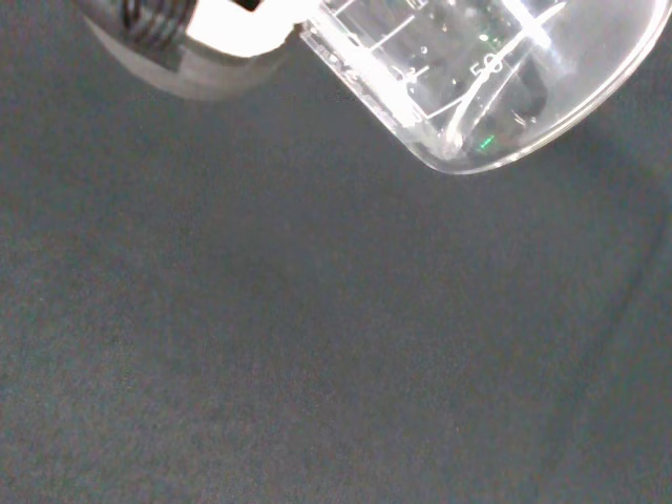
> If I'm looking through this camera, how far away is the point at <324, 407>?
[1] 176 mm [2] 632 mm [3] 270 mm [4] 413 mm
3
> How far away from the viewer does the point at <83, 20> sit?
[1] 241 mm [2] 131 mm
1
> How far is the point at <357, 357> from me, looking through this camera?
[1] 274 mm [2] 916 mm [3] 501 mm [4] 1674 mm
1
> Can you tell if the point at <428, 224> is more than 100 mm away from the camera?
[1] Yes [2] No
1
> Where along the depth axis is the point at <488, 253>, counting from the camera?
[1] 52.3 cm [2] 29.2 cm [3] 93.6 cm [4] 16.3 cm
2
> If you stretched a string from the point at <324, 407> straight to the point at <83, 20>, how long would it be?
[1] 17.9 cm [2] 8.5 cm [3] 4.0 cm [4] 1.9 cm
1
